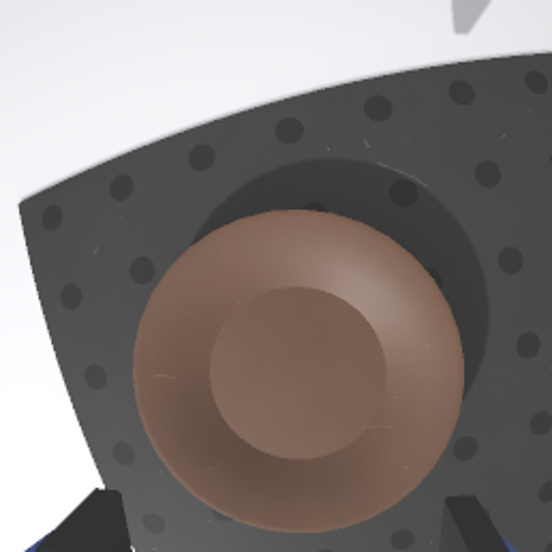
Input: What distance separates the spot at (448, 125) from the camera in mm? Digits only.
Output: 195
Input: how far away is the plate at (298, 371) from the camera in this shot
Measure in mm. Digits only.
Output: 200
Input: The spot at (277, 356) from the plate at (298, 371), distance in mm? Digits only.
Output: 11
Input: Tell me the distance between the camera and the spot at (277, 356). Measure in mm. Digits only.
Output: 201
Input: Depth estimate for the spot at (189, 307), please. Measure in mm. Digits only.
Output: 196
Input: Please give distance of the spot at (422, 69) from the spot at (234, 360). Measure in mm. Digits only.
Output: 159
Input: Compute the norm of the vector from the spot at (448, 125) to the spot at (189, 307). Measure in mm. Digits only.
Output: 140
